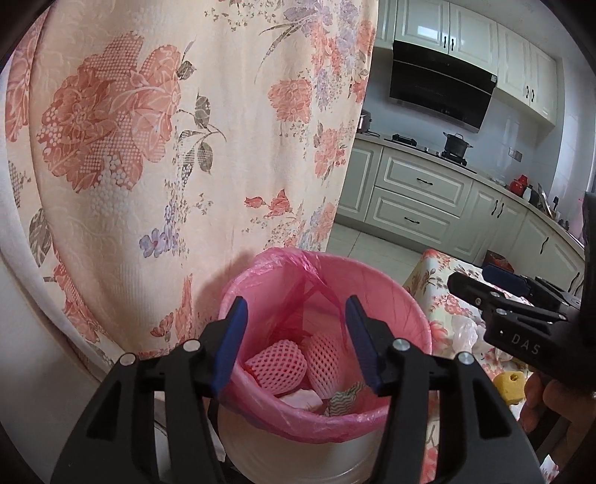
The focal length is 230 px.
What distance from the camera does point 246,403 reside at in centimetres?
14.9

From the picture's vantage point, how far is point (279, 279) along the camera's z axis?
320 millimetres

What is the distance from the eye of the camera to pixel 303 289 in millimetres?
350

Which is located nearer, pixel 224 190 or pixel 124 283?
pixel 124 283

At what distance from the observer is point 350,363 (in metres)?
0.35

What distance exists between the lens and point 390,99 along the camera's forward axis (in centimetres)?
169.1

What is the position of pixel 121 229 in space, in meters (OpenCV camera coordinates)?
(-0.103, -0.009, 0.107)

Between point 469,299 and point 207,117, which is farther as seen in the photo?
point 207,117

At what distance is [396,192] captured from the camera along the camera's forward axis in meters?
1.60

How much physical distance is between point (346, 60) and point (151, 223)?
486 mm

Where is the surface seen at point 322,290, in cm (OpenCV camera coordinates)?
(3.9, 7.1, 35.1)

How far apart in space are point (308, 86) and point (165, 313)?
311mm

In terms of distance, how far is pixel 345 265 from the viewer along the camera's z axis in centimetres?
32.7

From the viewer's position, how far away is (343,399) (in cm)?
28.2

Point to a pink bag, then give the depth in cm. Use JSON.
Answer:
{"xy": [283, 417], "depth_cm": 13.6}

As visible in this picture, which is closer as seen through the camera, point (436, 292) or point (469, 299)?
point (469, 299)

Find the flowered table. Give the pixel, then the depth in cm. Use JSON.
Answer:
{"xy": [428, 276], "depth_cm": 44.3}

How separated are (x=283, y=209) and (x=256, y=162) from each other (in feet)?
0.34

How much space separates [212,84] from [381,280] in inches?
12.16
